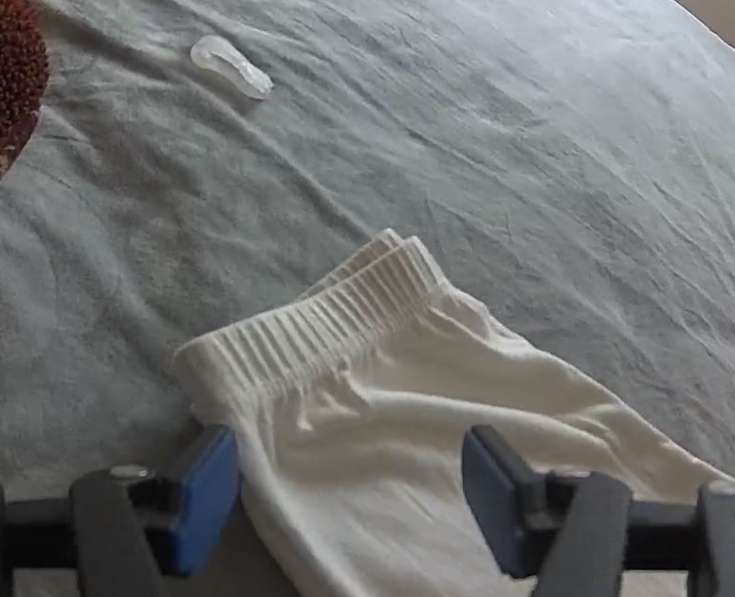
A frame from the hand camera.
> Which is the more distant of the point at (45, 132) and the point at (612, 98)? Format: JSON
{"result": "point at (612, 98)"}
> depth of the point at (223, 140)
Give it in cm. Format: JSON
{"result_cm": 28.9}
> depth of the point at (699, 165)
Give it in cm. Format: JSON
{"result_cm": 62.1}
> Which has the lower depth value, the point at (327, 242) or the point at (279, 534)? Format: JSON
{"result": "point at (279, 534)"}
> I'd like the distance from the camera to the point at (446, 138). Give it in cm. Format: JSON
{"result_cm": 40.3}
